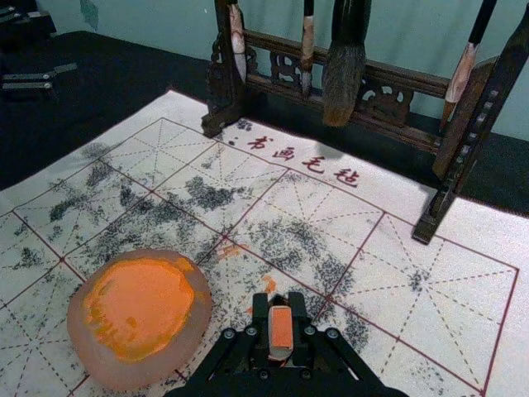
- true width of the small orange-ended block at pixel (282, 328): 10 millimetres
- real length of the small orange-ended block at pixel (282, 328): 23 millimetres
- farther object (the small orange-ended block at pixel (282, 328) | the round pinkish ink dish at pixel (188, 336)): the round pinkish ink dish
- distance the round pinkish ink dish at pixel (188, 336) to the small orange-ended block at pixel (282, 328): 94 millimetres
